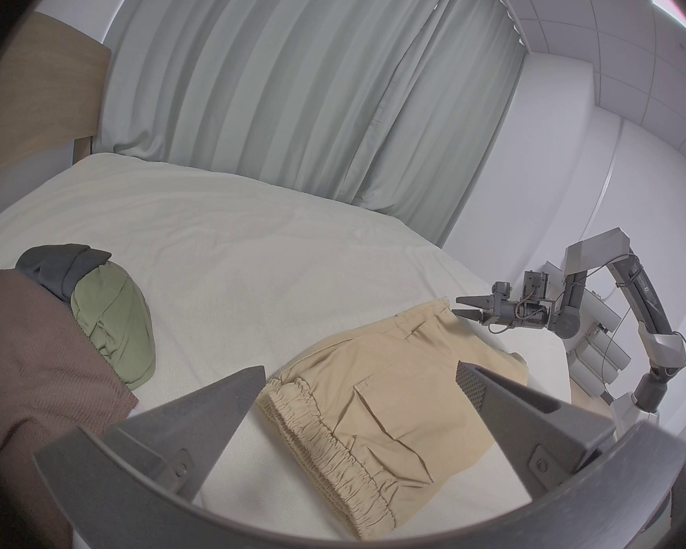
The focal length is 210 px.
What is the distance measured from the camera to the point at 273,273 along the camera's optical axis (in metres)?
0.36

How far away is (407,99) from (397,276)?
4.057 feet

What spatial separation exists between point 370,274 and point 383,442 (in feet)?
1.28

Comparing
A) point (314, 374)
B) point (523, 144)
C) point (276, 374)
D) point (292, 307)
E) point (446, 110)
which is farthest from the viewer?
point (523, 144)

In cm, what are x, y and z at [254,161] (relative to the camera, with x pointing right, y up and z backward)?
(-46.4, 57.1, -92.6)

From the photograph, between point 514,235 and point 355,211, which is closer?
point 355,211

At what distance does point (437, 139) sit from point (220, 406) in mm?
1788

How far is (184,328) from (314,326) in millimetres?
168

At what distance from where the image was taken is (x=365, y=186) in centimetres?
134.4

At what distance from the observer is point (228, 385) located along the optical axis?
0.07 m

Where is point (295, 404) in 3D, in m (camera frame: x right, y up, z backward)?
(-0.039, -0.106, -0.150)

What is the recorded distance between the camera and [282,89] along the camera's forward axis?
748 mm

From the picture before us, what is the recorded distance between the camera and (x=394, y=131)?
1.14 m

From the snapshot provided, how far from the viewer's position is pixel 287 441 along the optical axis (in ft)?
0.45

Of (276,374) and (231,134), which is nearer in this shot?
(276,374)

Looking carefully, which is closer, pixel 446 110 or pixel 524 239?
pixel 446 110

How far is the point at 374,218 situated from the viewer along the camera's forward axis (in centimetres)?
121.3

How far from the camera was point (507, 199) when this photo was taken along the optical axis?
1537 mm

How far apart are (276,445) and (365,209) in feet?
4.51

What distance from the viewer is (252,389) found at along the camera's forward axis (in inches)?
3.30

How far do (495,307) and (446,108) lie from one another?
1.58 meters

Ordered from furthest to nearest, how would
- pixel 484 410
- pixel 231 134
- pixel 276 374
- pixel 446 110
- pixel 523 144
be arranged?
pixel 523 144 → pixel 446 110 → pixel 231 134 → pixel 276 374 → pixel 484 410

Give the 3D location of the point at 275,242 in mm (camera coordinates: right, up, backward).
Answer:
(-155, 72, -456)
